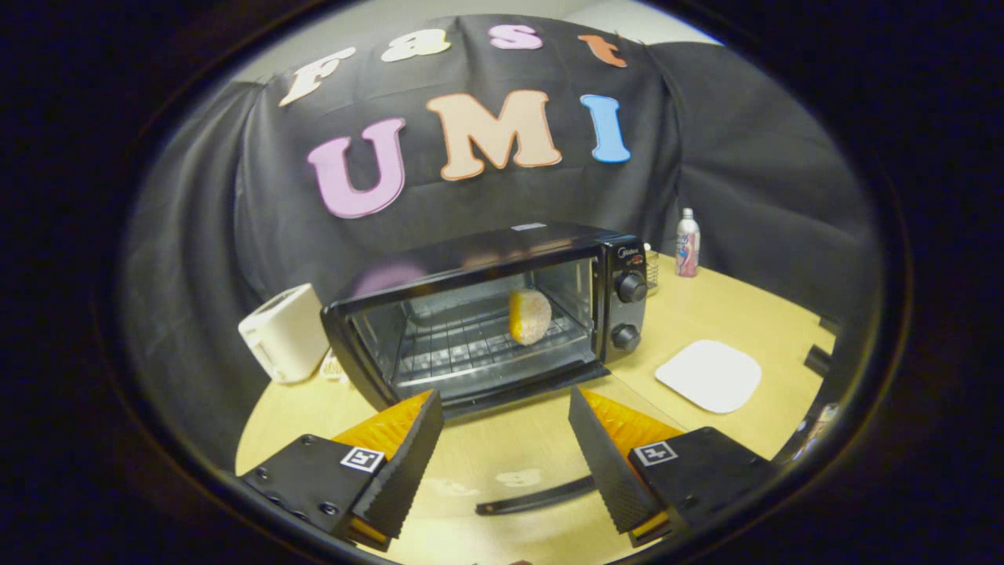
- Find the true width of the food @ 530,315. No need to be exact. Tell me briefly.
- Around 2 inches, I'd say.
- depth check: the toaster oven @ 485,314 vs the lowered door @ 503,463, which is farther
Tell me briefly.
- The toaster oven is the farther one.
